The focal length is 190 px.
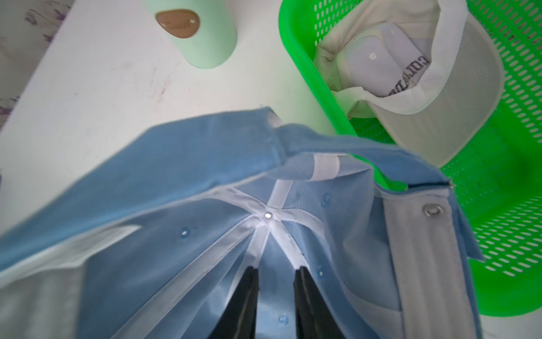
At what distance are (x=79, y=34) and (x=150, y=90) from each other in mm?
222

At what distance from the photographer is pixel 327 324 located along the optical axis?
0.200 feet

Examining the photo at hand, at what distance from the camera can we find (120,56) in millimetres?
370

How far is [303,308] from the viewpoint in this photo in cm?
7.2

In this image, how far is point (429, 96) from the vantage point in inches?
9.71

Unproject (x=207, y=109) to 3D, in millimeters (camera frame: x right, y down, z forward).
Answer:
(-113, -95, 327)

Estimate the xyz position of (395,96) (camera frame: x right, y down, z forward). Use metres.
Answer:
(0.156, -0.085, 0.241)

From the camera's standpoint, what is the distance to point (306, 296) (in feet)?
0.242

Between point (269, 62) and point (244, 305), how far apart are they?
1.103 ft

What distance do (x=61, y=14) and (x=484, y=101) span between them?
2.704 ft

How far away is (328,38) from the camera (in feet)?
0.930

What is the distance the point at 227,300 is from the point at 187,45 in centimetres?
31.9

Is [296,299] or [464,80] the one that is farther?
[464,80]

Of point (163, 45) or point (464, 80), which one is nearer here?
point (464, 80)

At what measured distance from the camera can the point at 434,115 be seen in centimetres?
24.8

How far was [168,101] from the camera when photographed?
339 mm

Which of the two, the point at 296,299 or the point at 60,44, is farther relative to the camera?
the point at 60,44
